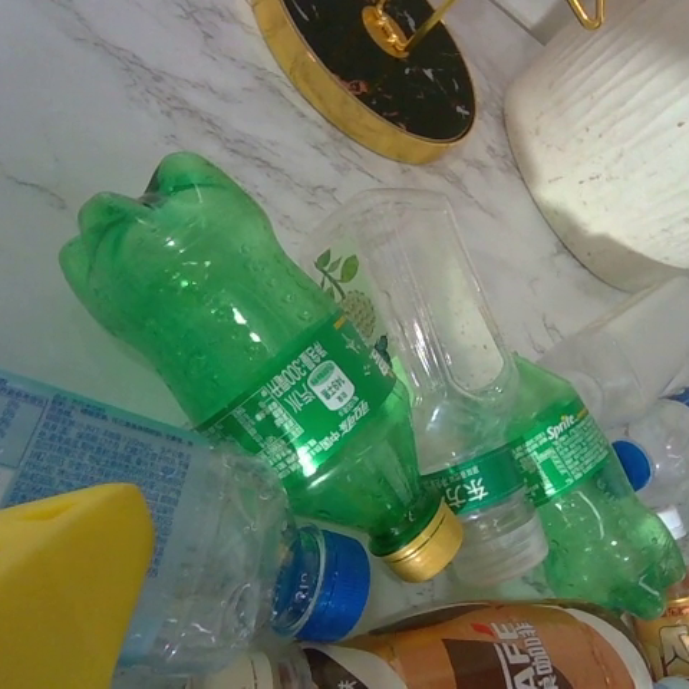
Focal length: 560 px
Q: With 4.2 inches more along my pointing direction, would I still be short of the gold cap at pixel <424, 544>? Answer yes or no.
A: no
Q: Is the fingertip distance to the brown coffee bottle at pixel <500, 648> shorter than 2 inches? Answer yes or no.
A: no
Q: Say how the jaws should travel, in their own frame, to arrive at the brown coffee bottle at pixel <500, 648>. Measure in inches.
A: right by 0.9 inches, then down by 4.2 inches, then forward by 1.7 inches
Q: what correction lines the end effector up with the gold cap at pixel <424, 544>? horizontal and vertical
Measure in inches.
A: left by 0.1 inches, then down by 3.3 inches
